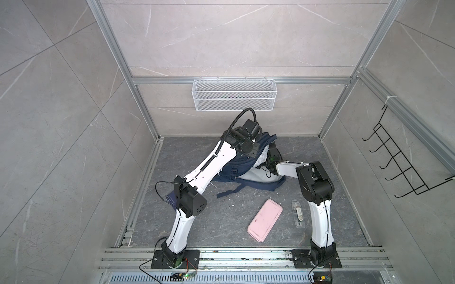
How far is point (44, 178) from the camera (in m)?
0.520
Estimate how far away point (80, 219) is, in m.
0.648
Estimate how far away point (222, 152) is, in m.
0.553
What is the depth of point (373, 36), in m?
0.790
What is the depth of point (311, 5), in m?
0.705
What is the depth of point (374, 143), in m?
0.838
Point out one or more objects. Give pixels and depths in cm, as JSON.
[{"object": "pink pencil case", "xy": [261, 224], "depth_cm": 82.2}, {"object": "clear plastic ruler", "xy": [298, 212], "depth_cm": 87.1}, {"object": "aluminium frame rails", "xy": [441, 144], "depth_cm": 54.3}, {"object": "white wire mesh basket", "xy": [206, 98], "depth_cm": 95.6}, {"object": "black wire hook rack", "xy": [409, 175], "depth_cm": 65.3}]
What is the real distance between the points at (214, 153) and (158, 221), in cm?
56.0
